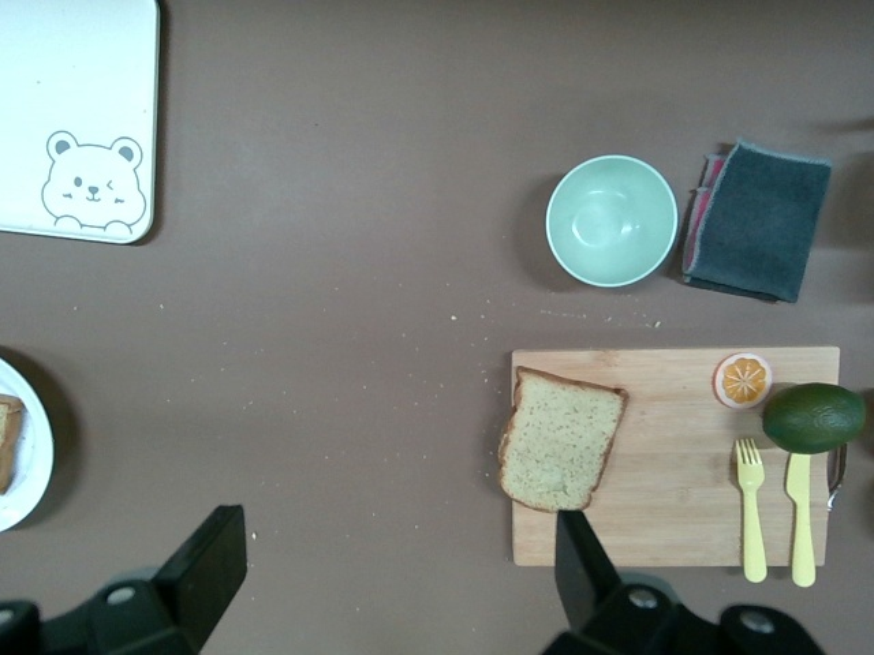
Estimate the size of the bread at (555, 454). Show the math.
True span ≈ 13.9 cm
Edge pixels: (543, 509), (573, 380)
Apparent span = √((573 - 543)² + (509 - 380)²) = 132 px
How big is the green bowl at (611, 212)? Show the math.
True span ≈ 11.7 cm
Edge pixels: (546, 221), (678, 221)
Apparent span = 678 - 546 = 132 px
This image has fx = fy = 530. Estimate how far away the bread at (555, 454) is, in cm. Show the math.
Depth = focal length · true span / apparent span = 530 · 13.9 / 132 = 55.8 cm
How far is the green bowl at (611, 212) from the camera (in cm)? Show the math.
Depth = focal length · true span / apparent span = 530 · 11.7 / 132 = 47.0 cm
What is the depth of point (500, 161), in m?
0.53
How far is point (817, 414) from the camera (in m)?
0.47
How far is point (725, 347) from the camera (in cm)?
53.1
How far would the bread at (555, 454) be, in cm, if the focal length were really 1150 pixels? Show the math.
Depth = focal length · true span / apparent span = 1150 · 13.9 / 132 = 121.1 cm
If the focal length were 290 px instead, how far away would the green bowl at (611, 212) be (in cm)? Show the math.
Depth = focal length · true span / apparent span = 290 · 11.7 / 132 = 25.7 cm
